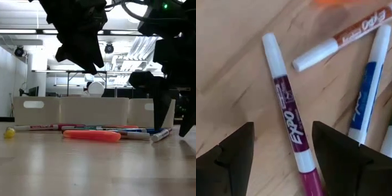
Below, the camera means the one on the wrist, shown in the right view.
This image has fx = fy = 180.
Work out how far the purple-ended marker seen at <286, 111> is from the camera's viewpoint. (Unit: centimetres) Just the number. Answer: 11.3
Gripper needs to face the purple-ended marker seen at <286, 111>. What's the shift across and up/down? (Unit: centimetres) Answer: 0.1 right, 0.8 up
